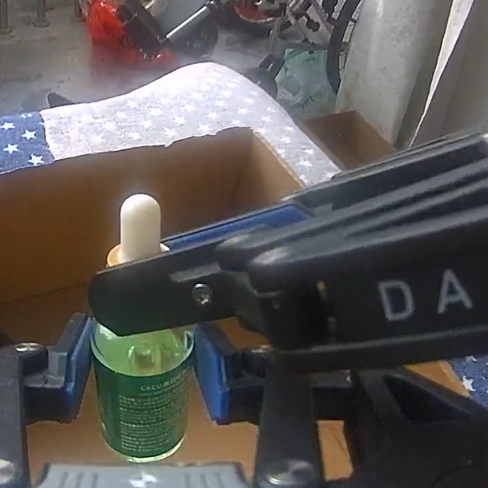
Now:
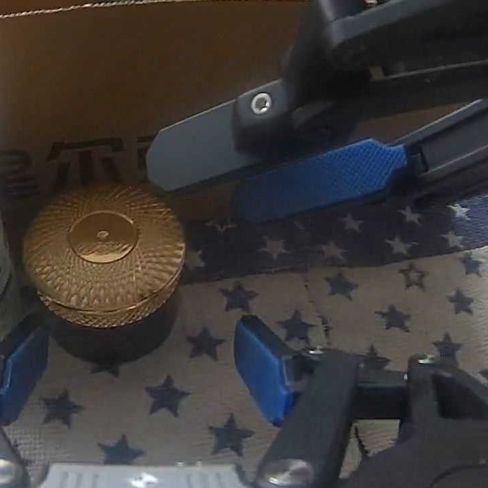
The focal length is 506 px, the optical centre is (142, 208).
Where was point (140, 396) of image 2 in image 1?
out of view
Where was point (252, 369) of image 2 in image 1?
on the gripper
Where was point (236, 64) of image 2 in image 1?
out of view
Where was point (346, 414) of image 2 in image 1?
on the gripper
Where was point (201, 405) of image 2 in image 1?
out of view
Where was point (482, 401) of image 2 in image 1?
on the gripper
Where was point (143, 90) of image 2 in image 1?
out of view
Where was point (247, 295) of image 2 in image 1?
out of view
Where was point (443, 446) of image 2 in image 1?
on the gripper
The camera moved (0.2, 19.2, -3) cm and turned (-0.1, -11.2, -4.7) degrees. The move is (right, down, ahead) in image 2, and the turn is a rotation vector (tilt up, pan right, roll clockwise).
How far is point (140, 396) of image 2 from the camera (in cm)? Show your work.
Same point in image 1: out of view, so can't triangulate
Depth by eye ≈ 17.1 cm
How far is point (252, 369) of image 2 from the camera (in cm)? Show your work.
Same point in image 1: it moves with the camera, so can't triangulate
Depth by eye ≈ 11.3 cm
